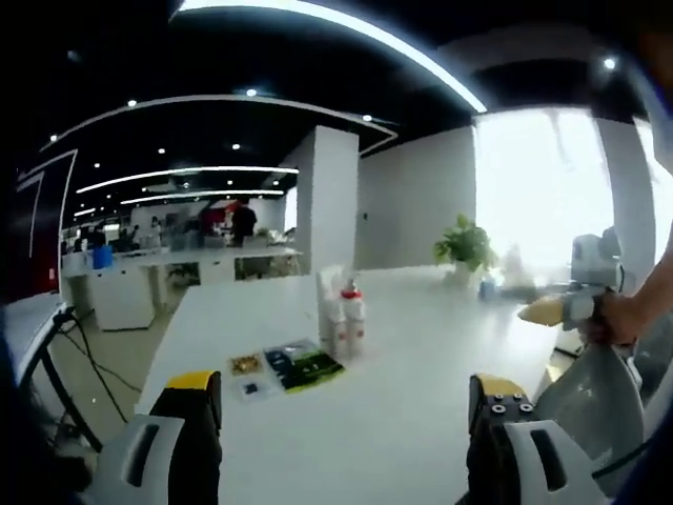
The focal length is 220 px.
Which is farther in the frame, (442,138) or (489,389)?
(442,138)

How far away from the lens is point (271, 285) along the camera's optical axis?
1.000 metres

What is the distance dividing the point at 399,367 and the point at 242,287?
0.805 metres

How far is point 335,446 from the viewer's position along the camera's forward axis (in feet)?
0.716

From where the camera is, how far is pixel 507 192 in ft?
6.041

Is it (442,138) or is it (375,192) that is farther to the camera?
(375,192)

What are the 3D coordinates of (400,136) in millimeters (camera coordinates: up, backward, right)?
(2186, -2952, 839)

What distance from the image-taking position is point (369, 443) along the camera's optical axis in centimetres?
22.4

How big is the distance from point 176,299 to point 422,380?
3.696 m

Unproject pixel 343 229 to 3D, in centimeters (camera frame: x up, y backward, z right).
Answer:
(61.1, -299.5, -4.9)

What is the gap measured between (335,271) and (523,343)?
522 millimetres

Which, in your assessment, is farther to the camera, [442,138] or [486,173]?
[442,138]

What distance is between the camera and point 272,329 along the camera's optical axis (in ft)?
1.798

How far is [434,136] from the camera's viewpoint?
2.460 m

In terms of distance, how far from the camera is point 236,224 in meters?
3.712

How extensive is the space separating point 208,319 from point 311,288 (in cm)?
48.3

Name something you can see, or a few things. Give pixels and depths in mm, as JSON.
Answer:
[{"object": "tabletop", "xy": [400, 379], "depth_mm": 362}]

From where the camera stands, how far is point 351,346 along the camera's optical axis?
437 millimetres
